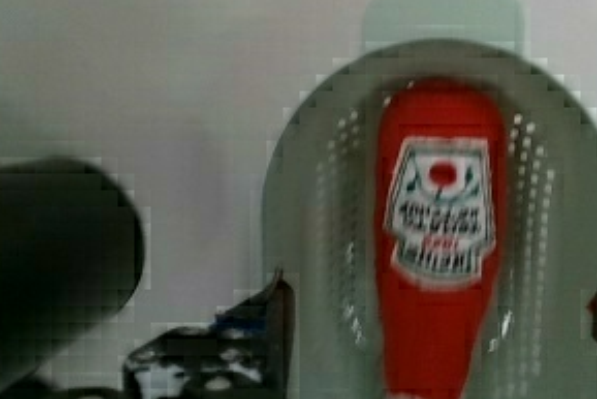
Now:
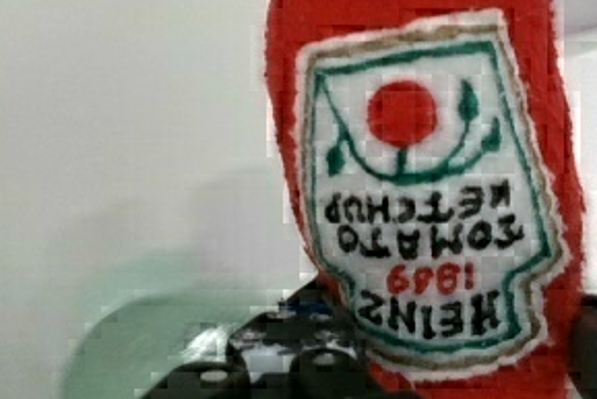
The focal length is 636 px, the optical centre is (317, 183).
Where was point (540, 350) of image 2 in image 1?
moved
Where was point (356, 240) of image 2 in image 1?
moved
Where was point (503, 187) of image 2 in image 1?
moved
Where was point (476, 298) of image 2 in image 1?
moved
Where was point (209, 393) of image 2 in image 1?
on the gripper
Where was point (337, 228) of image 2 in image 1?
moved
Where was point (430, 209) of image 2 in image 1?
moved
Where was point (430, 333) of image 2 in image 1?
moved
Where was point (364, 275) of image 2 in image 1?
moved
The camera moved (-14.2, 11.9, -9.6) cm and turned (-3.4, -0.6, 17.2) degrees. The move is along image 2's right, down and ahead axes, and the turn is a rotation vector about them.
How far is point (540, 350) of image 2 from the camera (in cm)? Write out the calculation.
Match in image 1: it moved, so can't triangulate
Depth ≈ 14.1 cm
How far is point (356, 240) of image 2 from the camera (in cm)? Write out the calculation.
Match in image 1: it moved, so can't triangulate
Depth ≈ 14.2 cm
